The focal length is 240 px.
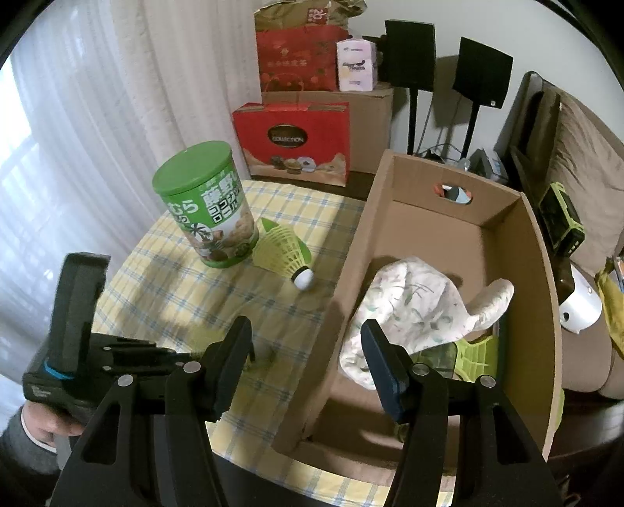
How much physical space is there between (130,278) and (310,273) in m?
0.28

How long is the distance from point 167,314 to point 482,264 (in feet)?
1.38

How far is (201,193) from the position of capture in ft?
0.67

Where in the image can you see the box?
(541, 312)

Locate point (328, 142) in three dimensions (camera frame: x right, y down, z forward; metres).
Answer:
(0.055, -0.284, 0.531)

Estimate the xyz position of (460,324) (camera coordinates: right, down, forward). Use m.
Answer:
(0.114, 0.047, 0.146)

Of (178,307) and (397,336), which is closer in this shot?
(397,336)

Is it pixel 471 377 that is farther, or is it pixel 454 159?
pixel 454 159

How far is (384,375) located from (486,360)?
20.7 centimetres

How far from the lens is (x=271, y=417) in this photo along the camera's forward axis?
0.20 meters

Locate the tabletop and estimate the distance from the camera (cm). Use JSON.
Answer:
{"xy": [163, 281], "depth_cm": 29.8}

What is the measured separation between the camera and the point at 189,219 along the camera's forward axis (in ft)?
0.73

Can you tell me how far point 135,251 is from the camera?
1.106ft

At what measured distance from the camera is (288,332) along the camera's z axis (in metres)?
0.25

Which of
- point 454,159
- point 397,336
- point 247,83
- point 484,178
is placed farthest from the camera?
point 454,159

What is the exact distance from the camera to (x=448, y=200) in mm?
292

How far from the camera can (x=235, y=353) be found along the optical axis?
0.09 meters

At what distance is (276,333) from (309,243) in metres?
0.12

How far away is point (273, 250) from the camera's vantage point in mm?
265
